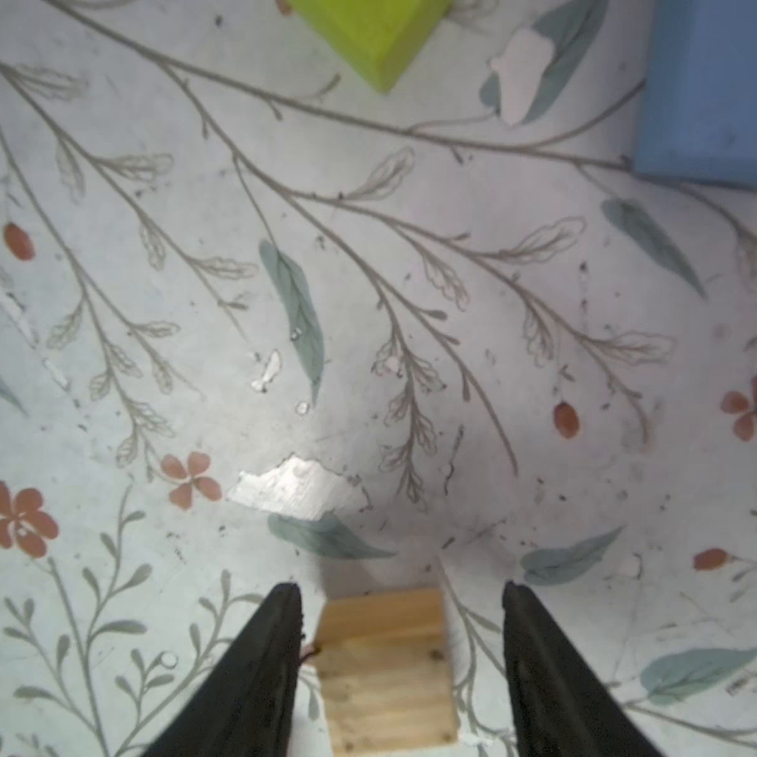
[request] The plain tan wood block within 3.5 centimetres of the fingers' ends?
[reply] Yes
